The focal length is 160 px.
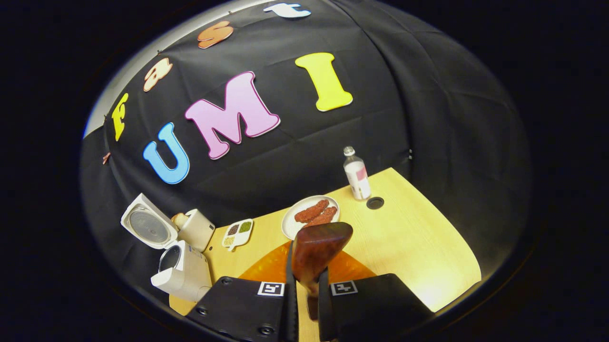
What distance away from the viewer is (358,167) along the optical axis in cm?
40.0

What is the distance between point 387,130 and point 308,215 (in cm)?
55.1

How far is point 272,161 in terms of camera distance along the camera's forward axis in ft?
2.04

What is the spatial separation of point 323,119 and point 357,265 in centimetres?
58.4

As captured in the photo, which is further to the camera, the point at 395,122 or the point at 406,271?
the point at 395,122

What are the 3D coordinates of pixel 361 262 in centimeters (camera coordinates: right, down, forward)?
(12.8, 22.7, 27.5)

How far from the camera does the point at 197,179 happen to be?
607 mm

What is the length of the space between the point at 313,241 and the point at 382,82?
75.7 centimetres

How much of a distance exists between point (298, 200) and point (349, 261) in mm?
635

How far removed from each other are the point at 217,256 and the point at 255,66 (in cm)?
89.6

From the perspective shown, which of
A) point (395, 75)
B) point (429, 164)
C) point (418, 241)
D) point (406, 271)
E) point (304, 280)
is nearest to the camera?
point (304, 280)

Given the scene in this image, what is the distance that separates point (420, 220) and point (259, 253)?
0.49m

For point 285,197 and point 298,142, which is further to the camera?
point 285,197

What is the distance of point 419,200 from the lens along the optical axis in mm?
336

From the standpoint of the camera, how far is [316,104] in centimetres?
54.0

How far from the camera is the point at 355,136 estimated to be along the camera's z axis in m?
0.61

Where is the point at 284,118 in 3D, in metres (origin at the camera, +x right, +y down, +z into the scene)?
(-0.080, -0.248, 0.553)

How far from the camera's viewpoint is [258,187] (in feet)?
2.19

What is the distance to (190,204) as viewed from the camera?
65.2 centimetres

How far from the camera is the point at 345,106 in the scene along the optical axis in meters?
0.55

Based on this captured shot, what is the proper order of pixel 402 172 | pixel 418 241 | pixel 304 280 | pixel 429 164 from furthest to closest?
pixel 402 172 > pixel 429 164 > pixel 418 241 > pixel 304 280

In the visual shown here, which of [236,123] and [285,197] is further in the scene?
[285,197]

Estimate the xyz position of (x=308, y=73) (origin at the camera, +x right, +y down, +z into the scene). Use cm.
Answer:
(1.1, -45.5, 48.0)
